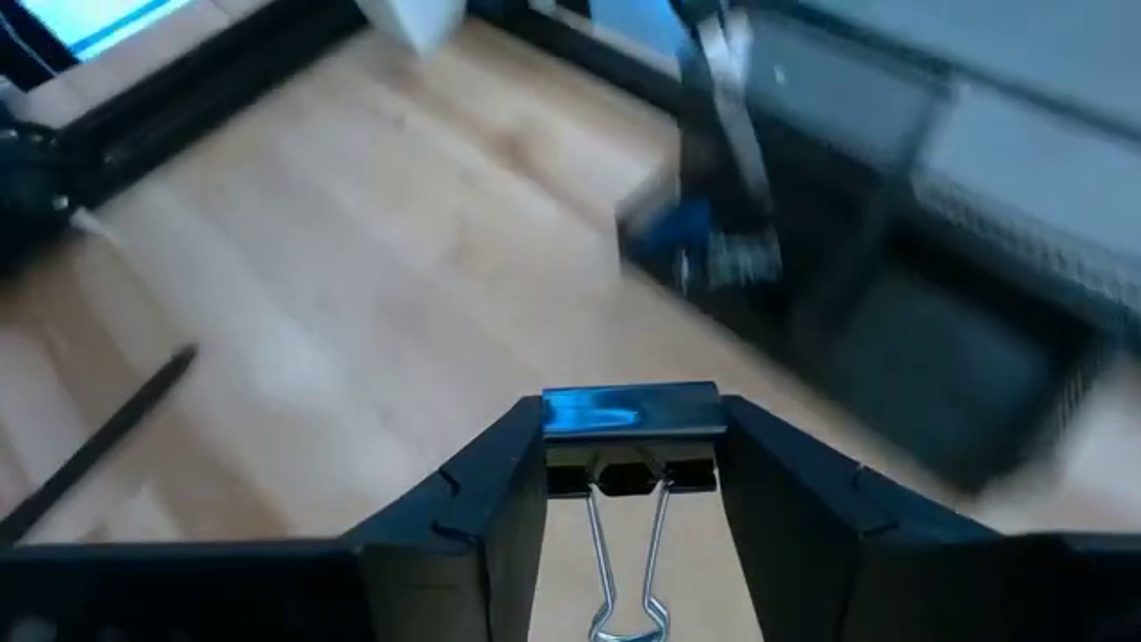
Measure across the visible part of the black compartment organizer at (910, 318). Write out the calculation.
Actual size ~ 22.2 cm
Opposite edges: (690, 102), (1090, 379)
Size in pixels = sqrt((1090 - 690)**2 + (379 - 102)**2) = 487 px
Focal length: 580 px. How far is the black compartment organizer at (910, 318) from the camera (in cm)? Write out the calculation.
Distance = focal length * actual size / size in pixels = 580 * 22.2 / 487 = 26.4 cm
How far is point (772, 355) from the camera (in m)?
0.289
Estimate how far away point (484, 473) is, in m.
0.073
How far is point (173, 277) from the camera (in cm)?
36.3
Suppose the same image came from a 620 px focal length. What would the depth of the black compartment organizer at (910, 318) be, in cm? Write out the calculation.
Distance = focal length * actual size / size in pixels = 620 * 22.2 / 487 = 28.3 cm
